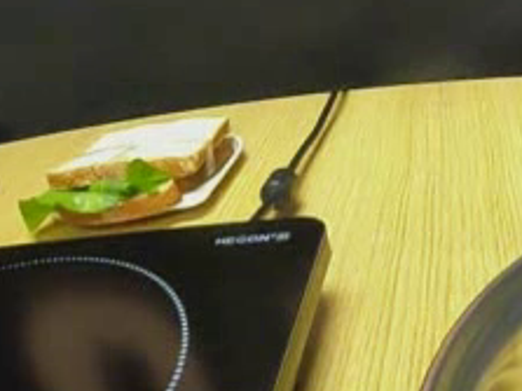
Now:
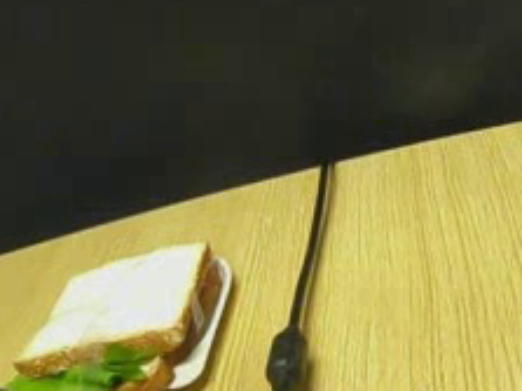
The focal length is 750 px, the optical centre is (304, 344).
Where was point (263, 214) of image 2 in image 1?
[275, 118]
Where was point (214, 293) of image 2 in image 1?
[226, 154]
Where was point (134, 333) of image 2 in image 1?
[155, 157]
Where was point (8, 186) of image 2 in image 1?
[54, 83]
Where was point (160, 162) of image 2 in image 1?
[194, 79]
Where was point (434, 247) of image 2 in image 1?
[416, 145]
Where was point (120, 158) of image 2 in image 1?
[160, 70]
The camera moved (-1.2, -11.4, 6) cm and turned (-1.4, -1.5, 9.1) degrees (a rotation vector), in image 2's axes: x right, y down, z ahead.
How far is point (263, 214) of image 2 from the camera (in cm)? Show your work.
Match in image 1: (275, 118)
Lens distortion: too large to triangulate
Estimated depth ~ 52.5 cm
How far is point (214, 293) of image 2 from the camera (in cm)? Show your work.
Match in image 1: (226, 154)
Lens distortion: too large to triangulate
Estimated depth ~ 42.6 cm
